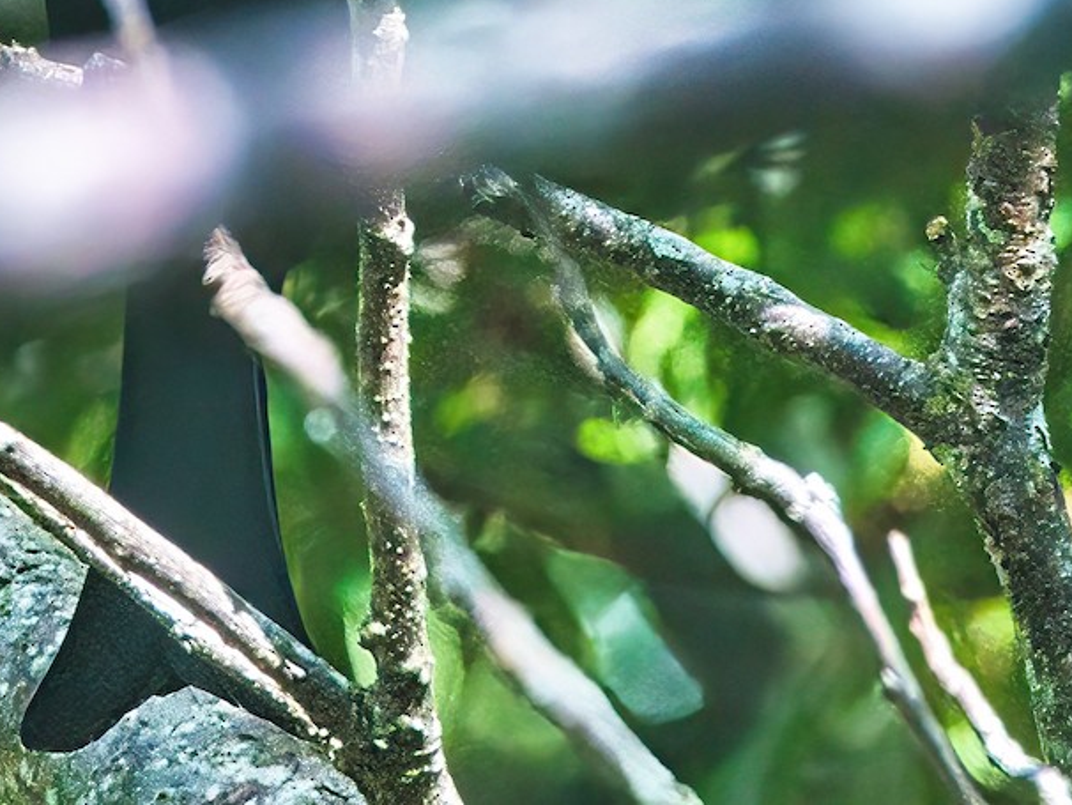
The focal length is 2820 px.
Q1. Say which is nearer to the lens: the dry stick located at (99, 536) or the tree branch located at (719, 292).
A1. the dry stick

